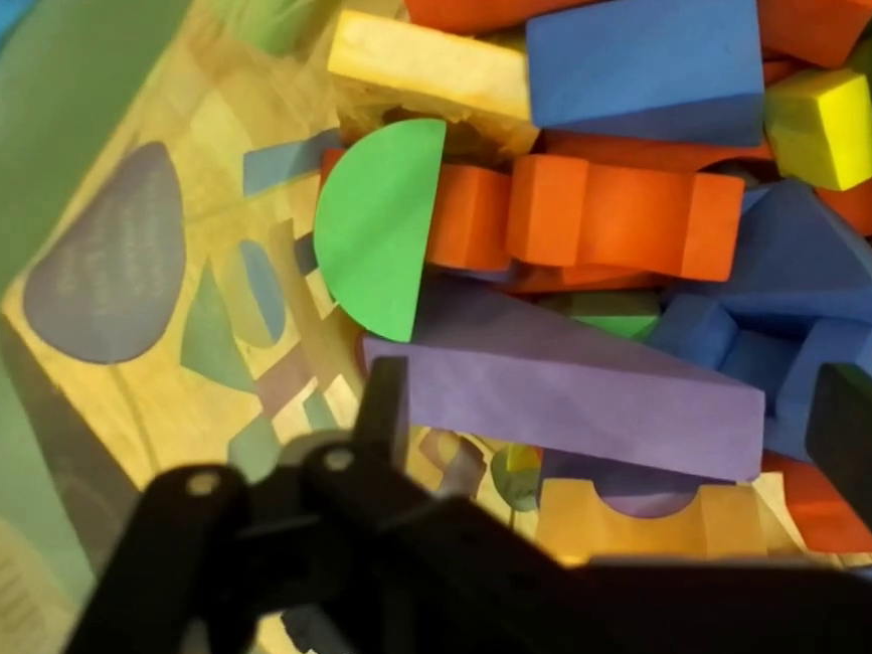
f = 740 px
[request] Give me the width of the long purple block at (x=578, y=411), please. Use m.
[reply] It measures about 0.050 m.
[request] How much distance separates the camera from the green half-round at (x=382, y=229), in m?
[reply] About 0.260 m from the camera.
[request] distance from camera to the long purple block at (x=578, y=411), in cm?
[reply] 27.1 cm.
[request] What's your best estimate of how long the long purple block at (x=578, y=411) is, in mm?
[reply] 151 mm, roughly.
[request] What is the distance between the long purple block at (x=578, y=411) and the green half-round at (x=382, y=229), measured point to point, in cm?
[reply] About 9.7 cm apart.
